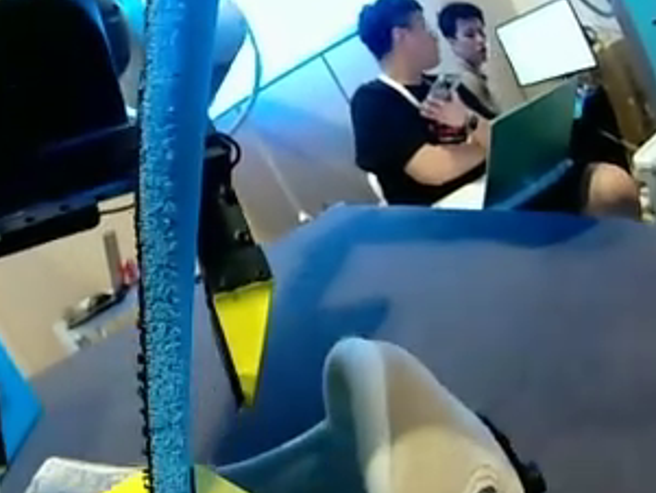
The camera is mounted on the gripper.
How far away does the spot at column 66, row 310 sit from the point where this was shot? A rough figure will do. 220 cm
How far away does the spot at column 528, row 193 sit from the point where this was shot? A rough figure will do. 100 cm
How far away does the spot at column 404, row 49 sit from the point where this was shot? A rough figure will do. 126 cm
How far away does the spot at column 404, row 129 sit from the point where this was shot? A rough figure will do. 125 cm
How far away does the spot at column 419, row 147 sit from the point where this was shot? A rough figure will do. 125 cm
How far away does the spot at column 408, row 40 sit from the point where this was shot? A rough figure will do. 126 cm
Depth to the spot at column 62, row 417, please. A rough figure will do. 49 cm
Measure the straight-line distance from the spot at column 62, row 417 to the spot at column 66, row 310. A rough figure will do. 202 cm
